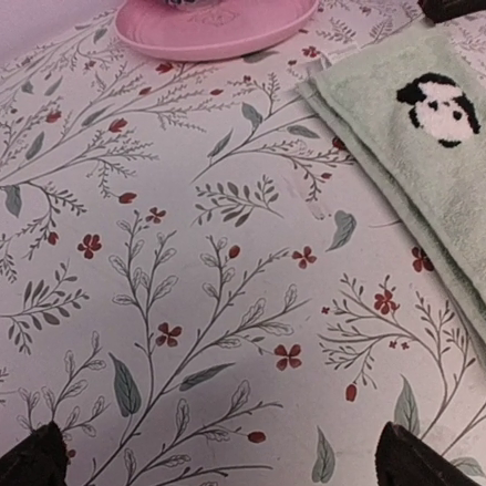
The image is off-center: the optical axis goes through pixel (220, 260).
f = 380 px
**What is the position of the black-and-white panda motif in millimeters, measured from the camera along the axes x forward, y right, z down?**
(208, 149, -99)

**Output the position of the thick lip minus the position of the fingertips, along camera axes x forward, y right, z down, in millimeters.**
(162, -4, -213)

